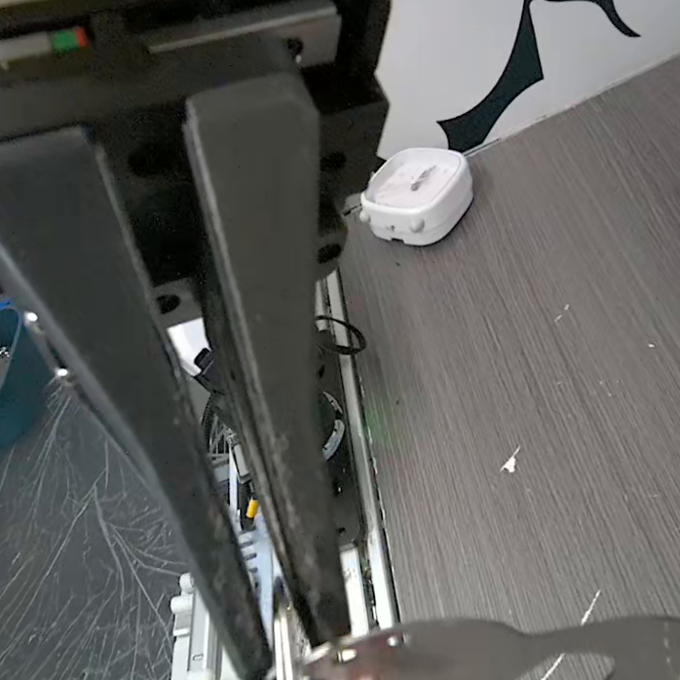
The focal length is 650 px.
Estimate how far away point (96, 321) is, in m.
0.094
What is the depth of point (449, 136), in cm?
73.0
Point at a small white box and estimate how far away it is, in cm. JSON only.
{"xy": [413, 196], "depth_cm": 60.7}
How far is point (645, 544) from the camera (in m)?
0.397
